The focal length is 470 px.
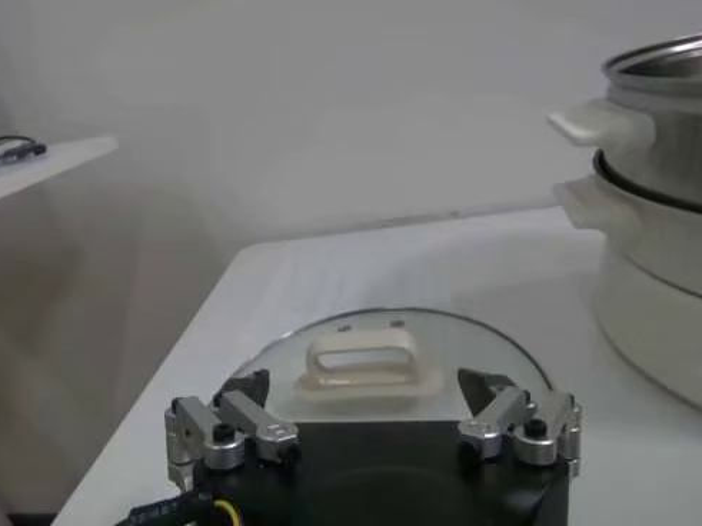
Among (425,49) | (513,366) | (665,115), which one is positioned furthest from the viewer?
(425,49)

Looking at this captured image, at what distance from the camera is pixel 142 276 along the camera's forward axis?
2.780ft

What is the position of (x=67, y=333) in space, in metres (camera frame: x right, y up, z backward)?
(-0.572, -0.143, -0.927)

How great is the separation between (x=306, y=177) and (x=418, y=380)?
0.446m

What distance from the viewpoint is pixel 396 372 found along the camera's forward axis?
1.209 ft

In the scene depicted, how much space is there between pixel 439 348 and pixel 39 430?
1.072 meters

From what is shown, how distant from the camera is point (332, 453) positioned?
0.156 metres

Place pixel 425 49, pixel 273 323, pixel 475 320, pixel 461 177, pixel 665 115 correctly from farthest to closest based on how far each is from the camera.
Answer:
pixel 461 177 > pixel 425 49 > pixel 273 323 > pixel 475 320 > pixel 665 115

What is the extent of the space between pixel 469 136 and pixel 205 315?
1.447 ft

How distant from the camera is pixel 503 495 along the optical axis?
134 millimetres

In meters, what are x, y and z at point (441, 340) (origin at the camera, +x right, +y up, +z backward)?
(0.085, -0.074, -0.452)

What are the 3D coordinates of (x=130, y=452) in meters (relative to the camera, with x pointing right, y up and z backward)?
(-0.189, -0.162, -0.394)

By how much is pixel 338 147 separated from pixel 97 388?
0.734 meters

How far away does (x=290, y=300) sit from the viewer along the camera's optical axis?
583mm

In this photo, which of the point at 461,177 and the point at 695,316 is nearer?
the point at 695,316

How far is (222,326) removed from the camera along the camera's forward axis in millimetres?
558

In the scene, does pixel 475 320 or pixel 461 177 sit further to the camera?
pixel 461 177

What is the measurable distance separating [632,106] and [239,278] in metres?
0.514

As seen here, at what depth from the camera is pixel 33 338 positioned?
3.096 feet

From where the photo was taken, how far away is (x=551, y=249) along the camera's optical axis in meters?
0.587

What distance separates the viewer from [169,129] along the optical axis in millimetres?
726

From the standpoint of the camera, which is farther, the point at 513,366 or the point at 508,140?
the point at 508,140

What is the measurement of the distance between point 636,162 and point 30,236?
935 millimetres
